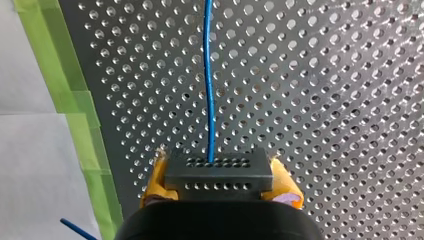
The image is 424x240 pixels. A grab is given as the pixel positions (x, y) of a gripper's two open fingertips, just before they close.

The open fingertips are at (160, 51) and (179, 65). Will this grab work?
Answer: No

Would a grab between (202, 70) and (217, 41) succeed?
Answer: Yes

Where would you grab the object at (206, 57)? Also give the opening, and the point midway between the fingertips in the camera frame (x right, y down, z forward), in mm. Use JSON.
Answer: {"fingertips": [[193, 57], [224, 52]], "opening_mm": 31, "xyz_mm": [-4, -69, 282]}

